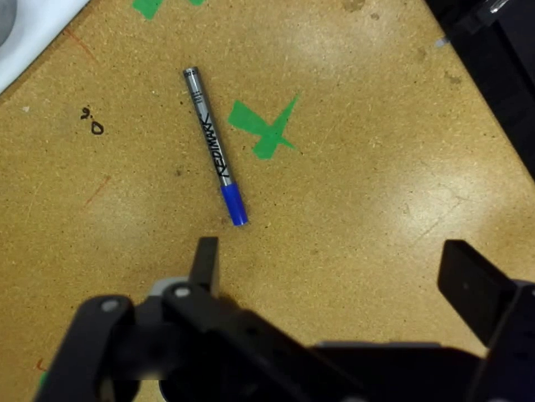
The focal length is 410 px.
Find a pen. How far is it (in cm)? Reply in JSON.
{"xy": [229, 187], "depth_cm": 41.0}
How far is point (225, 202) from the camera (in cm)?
42.0
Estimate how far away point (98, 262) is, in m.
0.46
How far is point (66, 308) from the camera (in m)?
0.48
